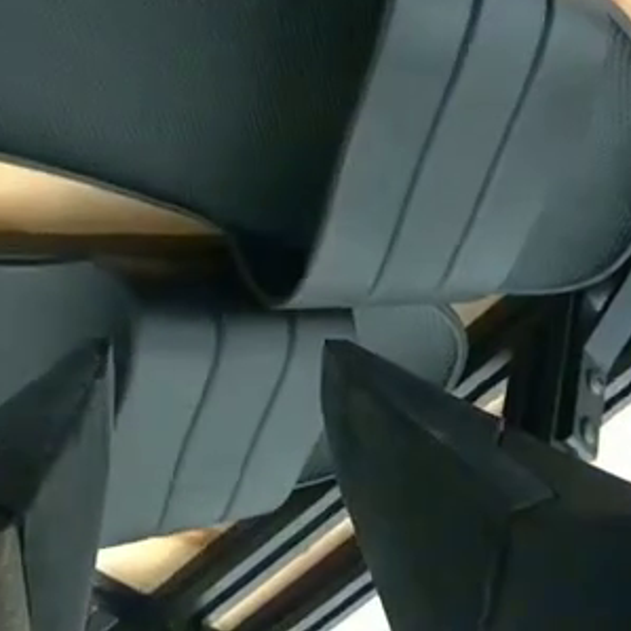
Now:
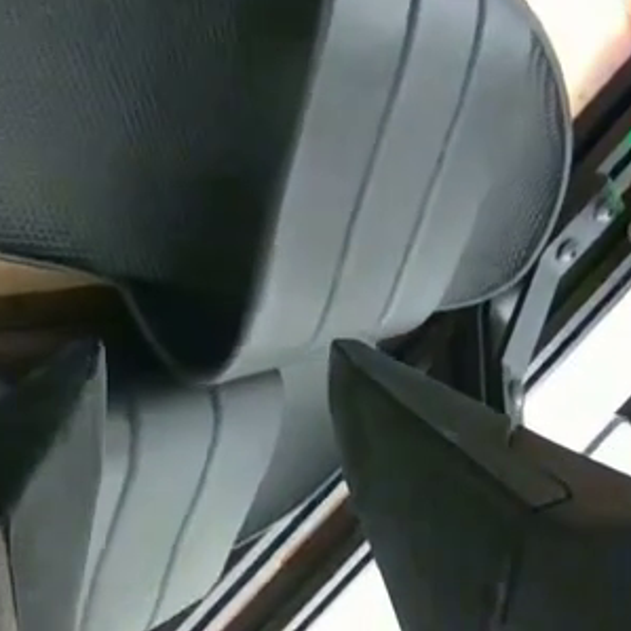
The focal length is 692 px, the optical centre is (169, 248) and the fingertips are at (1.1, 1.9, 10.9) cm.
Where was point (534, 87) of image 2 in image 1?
[624, 91]
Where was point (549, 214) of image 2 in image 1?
out of view
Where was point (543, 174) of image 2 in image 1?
out of view
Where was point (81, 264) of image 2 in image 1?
[198, 208]
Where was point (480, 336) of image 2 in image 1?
[567, 324]
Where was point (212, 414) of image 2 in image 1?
[288, 336]
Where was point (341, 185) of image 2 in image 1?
[399, 157]
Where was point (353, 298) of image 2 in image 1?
[411, 257]
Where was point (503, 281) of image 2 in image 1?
[594, 272]
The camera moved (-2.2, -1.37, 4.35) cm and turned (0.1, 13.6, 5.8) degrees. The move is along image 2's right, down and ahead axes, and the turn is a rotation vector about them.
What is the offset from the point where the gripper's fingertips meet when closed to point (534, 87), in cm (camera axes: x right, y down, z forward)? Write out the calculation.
Match in image 1: (624, 91)
Lens distortion: small
Corrected for the turn = (624, 91) rotated by (-0.1, -13.6, -5.8) degrees = (402, 77)
Parallax in x = 402 - 534 = -132 px
Pixels from centre = 402 - 169 = 233 px
Depth = (focal length * move right - pixels from centre * move ahead) / parallax = (692 * (-2.2) - 233 * 4.35) / (-132) = (-1522.4 - 1013.55) / (-132) = -2535.95 / (-132) = 19.2 cm
Right of the camera = (x - centre x) * depth / focal length = (534 - 169) * 19.2 / 692 = 10.1 cm
Down from the camera = (y - centre y) * depth / focal length = (87 - 248) * 19.2 / 692 = -4.5 cm
From the fingertips = (right, down, depth) - fingertips = (10.1, -4.5, 19.2) - (1.1, 1.9, 10.9) = (9.0, -6.4, 8.3) cm
Between the fingers? no
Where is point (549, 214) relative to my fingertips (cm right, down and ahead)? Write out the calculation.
Match in image 1: out of view, so can't triangulate
Depth by eye ~ 22.3 cm
Right of the camera ~ 12.4 cm
Down from the camera ~ -1.1 cm
From the fingertips = (right, down, depth) - fingertips = (12.4, -1.1, 22.3) - (1.1, 1.9, 10.9) = (11.3, -3.0, 11.4) cm
Between the fingers? no
